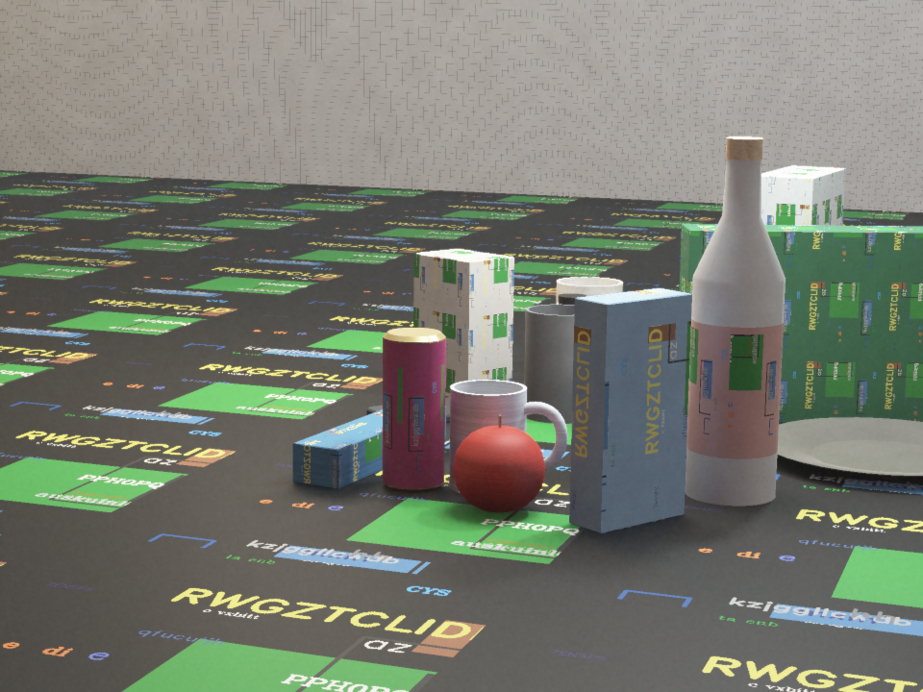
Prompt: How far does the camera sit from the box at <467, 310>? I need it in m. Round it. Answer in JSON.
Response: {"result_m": 1.8}

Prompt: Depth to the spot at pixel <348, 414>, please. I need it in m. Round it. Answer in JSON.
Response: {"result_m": 1.8}

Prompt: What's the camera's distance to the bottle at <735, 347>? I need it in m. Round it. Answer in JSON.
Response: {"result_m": 1.4}

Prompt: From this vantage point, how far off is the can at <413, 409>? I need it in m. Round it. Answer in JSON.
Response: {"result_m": 1.5}

